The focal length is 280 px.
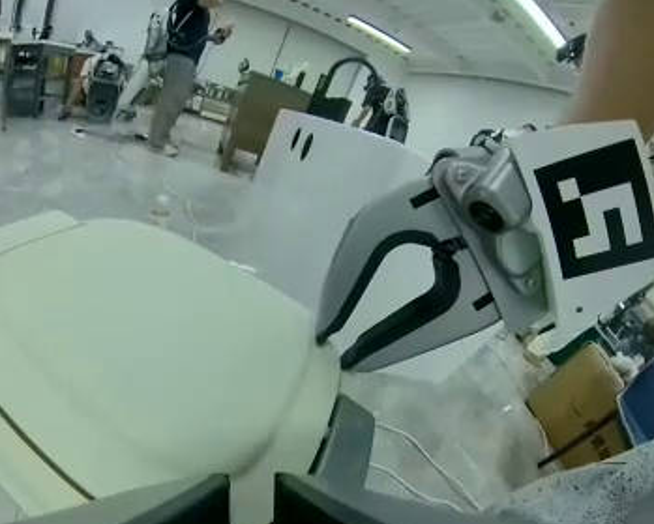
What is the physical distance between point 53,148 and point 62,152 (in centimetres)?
13.3

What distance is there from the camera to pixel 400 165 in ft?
2.01

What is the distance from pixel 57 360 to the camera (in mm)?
88

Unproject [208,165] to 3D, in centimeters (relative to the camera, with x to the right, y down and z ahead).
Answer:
(-88.2, -79.7, 215.1)

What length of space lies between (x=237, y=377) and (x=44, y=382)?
9.5cm

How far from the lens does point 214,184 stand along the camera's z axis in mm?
1798

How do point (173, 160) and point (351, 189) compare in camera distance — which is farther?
point (173, 160)

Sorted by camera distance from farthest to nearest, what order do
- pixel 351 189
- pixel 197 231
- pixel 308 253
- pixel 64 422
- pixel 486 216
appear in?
pixel 197 231 > pixel 308 253 > pixel 351 189 > pixel 486 216 > pixel 64 422

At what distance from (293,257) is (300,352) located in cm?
83.7

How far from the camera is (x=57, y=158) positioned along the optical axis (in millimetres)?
1238

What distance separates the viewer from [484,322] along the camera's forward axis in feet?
0.54

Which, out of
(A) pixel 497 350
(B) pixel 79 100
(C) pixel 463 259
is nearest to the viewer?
(C) pixel 463 259

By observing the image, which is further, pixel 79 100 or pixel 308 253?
pixel 79 100

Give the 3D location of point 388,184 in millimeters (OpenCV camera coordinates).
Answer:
(131, -164, 632)

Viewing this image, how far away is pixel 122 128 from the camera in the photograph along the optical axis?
91.13 inches

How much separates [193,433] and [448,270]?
0.17 metres

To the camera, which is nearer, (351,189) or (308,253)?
(351,189)

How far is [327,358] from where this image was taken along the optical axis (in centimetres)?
18.6

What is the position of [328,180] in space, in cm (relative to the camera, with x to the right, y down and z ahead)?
(1.0, -23.9, 87.1)

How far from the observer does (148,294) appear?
0.14 m

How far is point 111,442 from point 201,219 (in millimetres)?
1310

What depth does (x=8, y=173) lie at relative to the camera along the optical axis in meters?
0.89

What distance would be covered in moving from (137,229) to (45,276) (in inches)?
3.66
